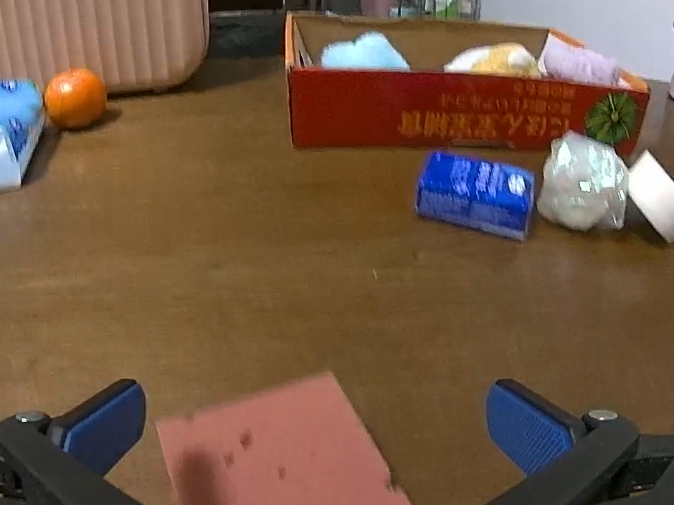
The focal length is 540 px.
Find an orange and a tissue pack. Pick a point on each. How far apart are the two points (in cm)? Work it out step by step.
Orange: pixel (75, 96), depth ≈ 45.8 cm
Tissue pack: pixel (485, 196), depth ≈ 32.5 cm
Offset across the image ≈ 35.4 cm
Depth offset = 45.8 − 32.5 = 13.3 cm
Distance = √(offset across the image² + depth offset²) = √(35.4² + 13.3²) = 37.8 cm
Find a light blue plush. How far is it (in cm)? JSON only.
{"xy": [370, 50], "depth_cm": 40.7}
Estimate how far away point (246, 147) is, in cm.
43.9
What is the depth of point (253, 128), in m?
0.469
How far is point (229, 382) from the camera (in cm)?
23.9
